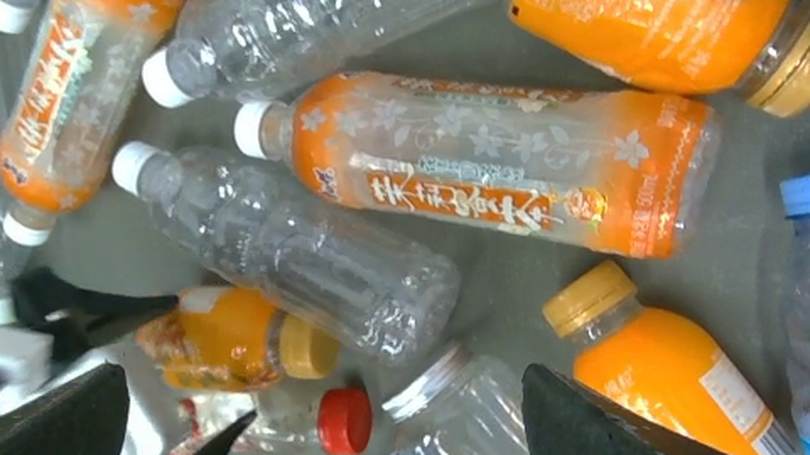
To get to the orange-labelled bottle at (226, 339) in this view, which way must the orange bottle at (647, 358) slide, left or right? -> left
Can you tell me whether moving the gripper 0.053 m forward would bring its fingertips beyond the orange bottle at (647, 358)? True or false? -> false
